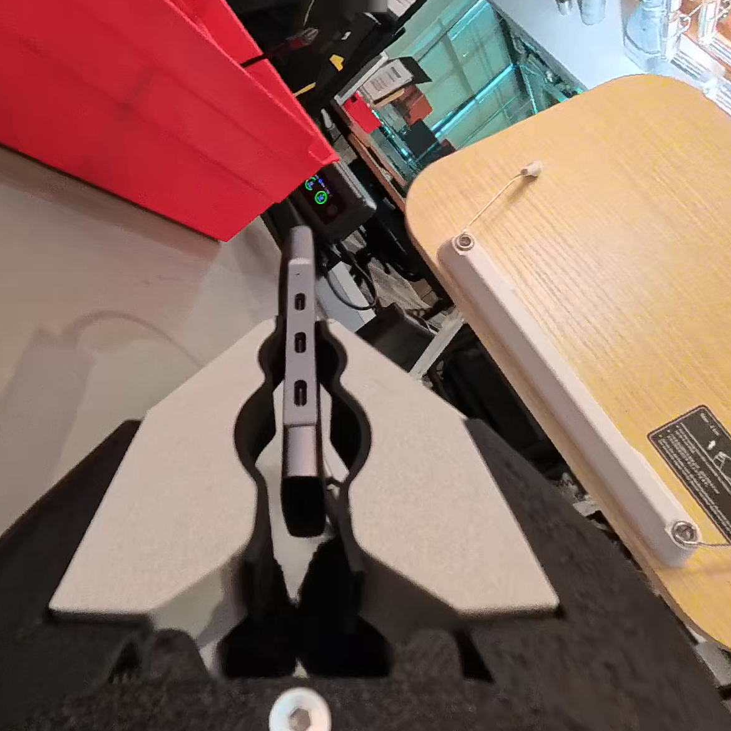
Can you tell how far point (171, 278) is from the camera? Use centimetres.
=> 28cm
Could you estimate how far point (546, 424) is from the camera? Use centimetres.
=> 30cm
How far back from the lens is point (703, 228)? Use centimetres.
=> 35cm
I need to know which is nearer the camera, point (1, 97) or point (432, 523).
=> Point (432, 523)
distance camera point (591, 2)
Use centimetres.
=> 482cm
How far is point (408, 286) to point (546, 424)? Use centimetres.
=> 445cm
